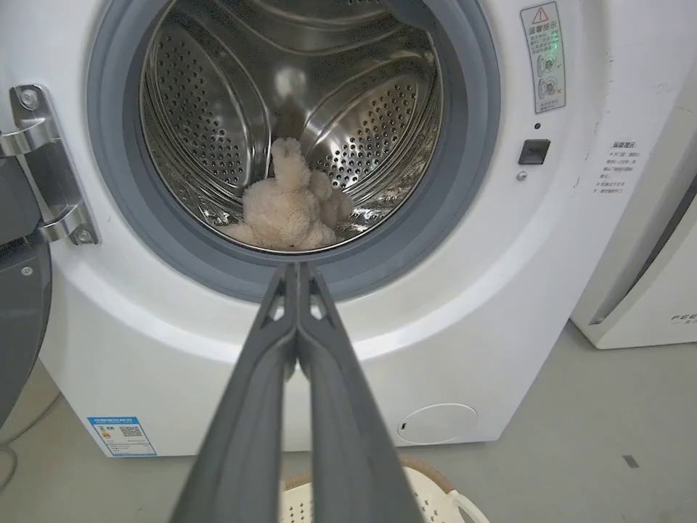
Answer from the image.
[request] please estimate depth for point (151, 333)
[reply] Looks like 372 mm.
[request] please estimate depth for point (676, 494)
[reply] Looks like 581 mm.
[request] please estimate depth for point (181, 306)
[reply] Looks like 382 mm.
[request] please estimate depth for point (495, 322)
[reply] Looks like 425 mm.
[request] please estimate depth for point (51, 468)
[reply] Looks like 516 mm.
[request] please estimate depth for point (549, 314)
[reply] Looks like 429 mm.
